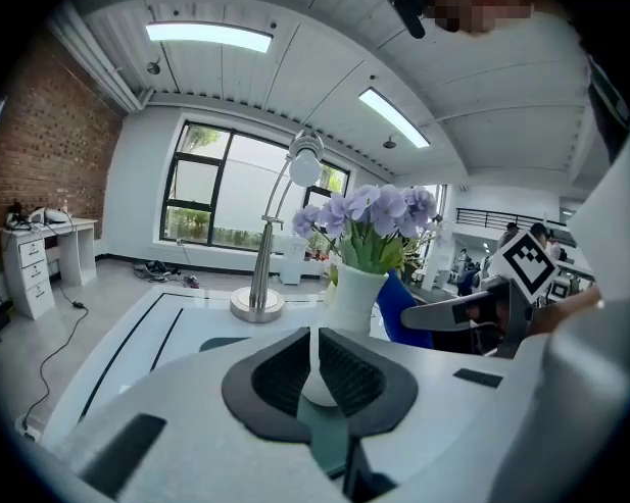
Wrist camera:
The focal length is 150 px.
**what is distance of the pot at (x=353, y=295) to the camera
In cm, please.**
16.5 cm

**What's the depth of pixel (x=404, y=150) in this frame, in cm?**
240.3 cm

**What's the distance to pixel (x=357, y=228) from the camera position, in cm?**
15.1 cm

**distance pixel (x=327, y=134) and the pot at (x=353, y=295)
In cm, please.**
336.9 cm

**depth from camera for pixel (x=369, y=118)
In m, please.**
1.889 m

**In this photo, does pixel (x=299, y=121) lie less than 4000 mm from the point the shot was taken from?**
Yes

